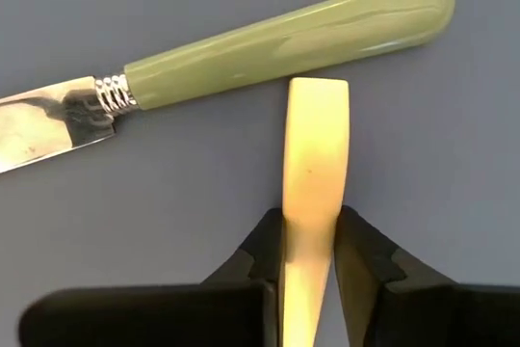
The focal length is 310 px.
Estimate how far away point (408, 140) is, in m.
0.101
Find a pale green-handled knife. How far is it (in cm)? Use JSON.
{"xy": [34, 124], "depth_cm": 8.5}
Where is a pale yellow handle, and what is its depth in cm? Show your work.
Pixel: (318, 107)
Edge pixels: (283, 211), (338, 214)
Apparent size = √((338 − 283)² + (214 − 211)²) = 55 px
True size ≈ 1.7 cm
Distance from the camera = focal length × true size ÷ apparent size = 310 × 1.7 ÷ 55 = 9.6 cm
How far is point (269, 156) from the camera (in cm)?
9.7
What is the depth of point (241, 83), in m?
0.088
